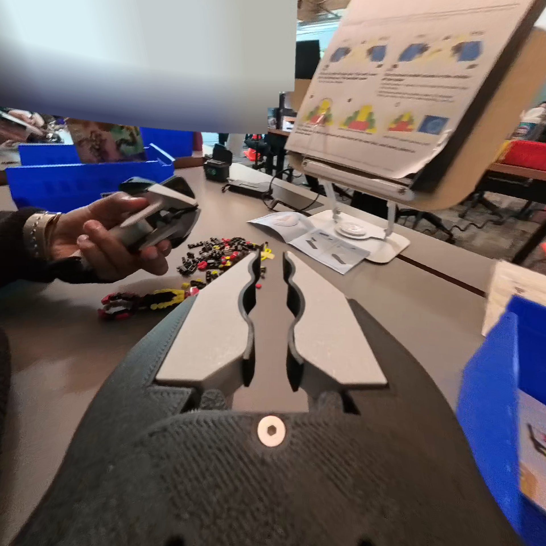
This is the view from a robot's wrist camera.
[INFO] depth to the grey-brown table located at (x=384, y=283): 40 centimeters
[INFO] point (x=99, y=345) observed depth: 26 centimeters
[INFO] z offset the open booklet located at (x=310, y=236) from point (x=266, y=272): 10 centimeters
